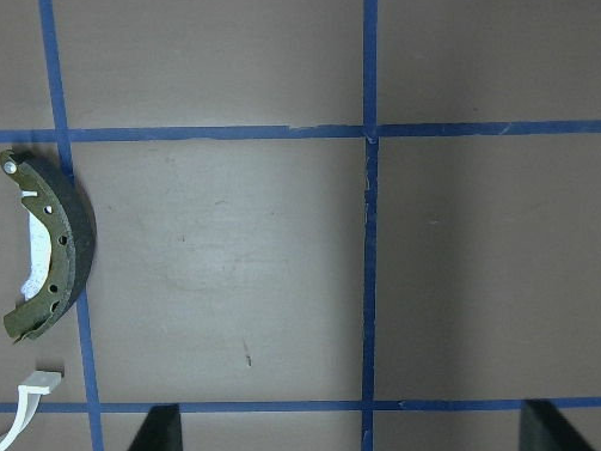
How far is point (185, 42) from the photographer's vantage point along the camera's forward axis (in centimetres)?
41.3

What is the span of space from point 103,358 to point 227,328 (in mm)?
112

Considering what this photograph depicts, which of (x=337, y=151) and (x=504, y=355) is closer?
(x=337, y=151)

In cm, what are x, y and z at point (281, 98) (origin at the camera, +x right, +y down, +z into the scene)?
(-1.5, -9.7, 42.2)

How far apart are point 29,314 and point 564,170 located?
443 mm

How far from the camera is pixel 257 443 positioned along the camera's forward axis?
1.644 feet

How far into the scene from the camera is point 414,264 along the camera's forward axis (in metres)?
0.456

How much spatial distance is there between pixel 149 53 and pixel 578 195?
0.352 meters

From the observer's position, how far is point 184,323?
18.60 inches

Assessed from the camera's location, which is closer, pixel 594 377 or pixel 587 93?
pixel 587 93

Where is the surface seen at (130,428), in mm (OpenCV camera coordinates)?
(-152, 181, 499)

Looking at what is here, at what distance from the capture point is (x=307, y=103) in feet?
1.388

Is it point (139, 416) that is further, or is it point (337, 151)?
point (139, 416)

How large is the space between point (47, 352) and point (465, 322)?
359mm

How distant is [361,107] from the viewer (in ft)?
1.389

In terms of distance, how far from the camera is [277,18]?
408 mm

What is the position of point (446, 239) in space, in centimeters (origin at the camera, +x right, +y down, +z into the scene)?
(11.8, 1.2, 45.0)

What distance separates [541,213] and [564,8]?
0.155 m

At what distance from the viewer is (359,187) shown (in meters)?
0.439

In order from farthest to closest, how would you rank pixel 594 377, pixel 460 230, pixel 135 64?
1. pixel 594 377
2. pixel 460 230
3. pixel 135 64

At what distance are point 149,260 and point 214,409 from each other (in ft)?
0.481

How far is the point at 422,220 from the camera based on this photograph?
446 mm

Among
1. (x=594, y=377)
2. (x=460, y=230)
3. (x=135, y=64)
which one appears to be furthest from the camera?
(x=594, y=377)
